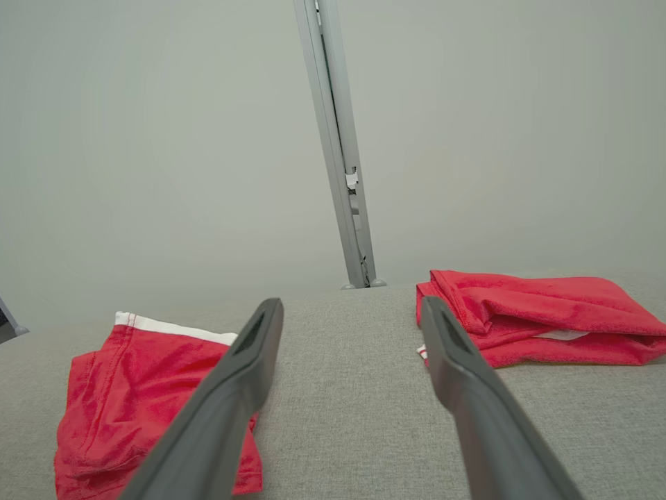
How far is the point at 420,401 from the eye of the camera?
0.267 m

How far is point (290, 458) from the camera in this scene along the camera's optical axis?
0.243 meters

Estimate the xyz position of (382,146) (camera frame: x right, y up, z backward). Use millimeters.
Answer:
(101, 210, -710)

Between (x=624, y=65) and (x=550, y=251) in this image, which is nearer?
(x=624, y=65)

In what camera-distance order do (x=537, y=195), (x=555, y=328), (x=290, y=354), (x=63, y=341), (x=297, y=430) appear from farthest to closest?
(x=537, y=195) > (x=63, y=341) > (x=290, y=354) > (x=555, y=328) > (x=297, y=430)

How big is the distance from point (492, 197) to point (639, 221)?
0.302m

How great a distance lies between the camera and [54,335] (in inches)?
22.75

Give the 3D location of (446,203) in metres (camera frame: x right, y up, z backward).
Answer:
(0.240, 0.099, -0.725)

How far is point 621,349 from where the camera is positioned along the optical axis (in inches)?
10.65

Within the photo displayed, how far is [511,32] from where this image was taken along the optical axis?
605 mm

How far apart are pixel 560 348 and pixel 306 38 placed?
657mm

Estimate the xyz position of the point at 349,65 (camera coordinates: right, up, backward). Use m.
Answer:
(0.031, 0.347, -0.671)

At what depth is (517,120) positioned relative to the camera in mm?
649

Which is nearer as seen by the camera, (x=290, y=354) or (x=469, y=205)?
(x=290, y=354)

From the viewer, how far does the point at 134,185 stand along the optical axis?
795 millimetres

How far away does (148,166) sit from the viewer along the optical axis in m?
0.777

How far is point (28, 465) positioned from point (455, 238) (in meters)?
0.741

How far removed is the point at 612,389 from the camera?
24.4cm

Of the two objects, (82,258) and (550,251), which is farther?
(82,258)

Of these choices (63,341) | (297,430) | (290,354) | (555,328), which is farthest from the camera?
(63,341)

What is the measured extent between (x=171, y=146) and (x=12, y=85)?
0.360 meters

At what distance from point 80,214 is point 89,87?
0.945 feet

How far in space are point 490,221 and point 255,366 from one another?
73.8 centimetres
